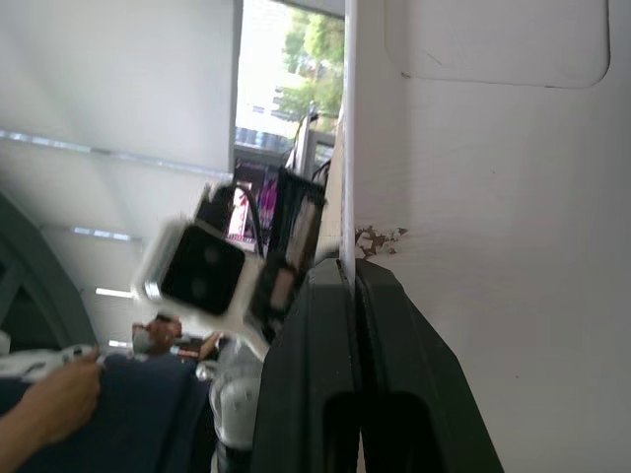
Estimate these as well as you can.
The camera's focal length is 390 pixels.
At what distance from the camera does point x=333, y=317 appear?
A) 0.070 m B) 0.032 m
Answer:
A
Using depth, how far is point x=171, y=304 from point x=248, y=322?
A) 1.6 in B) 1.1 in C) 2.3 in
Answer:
A
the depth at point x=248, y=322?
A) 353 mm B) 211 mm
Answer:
B
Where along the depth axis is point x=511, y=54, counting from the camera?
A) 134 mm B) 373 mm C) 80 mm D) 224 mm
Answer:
A
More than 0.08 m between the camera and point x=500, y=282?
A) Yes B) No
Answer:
A
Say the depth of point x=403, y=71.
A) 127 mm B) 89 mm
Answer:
A
